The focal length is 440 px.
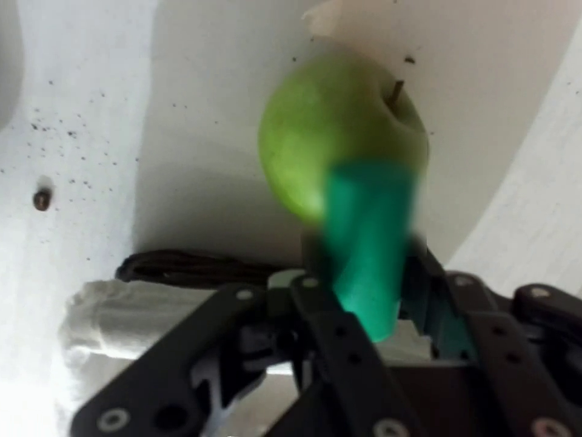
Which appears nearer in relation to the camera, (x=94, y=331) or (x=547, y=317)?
(x=547, y=317)

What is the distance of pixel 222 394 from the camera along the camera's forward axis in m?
0.109

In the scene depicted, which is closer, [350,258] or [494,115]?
[350,258]

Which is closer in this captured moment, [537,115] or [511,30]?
[511,30]

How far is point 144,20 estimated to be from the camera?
0.196 meters

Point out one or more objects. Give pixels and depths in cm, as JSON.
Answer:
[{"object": "green apple", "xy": [323, 122], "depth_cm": 16.8}, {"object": "green cylinder", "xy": [368, 207], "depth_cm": 14.0}]

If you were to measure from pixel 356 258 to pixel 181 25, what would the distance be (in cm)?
13.2

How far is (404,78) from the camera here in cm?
21.8

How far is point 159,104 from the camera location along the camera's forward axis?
0.700ft

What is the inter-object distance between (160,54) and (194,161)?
5.4 centimetres

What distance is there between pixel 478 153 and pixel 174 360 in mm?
203

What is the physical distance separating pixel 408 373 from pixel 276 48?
161 millimetres

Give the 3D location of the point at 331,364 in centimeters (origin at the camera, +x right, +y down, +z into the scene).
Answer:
(0.8, 2.9, 8.7)

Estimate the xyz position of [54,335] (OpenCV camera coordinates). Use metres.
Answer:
(-0.148, 0.073, 0.273)

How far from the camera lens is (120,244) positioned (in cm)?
24.8

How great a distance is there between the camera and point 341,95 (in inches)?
6.68

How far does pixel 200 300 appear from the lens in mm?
182

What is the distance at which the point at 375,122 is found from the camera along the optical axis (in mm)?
166
